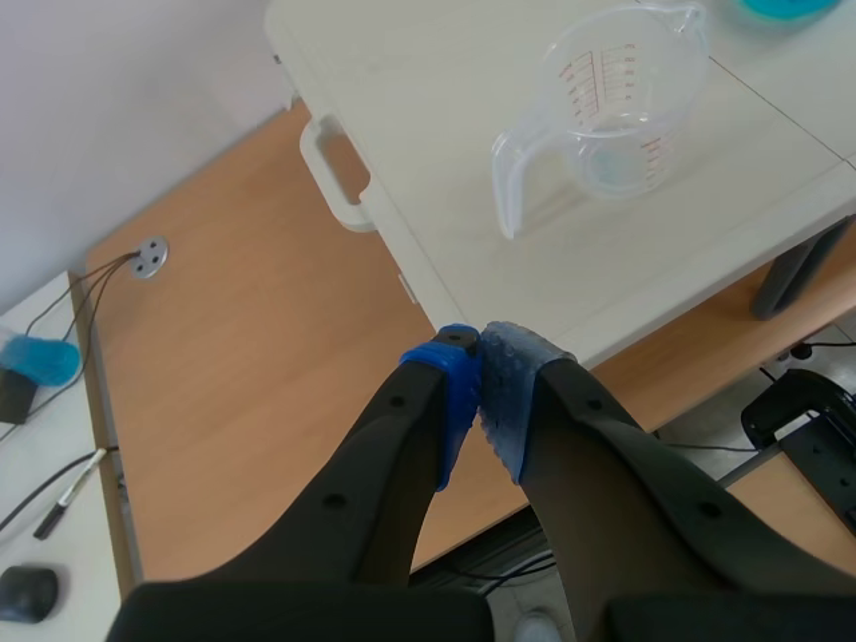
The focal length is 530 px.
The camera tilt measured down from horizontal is 61°.
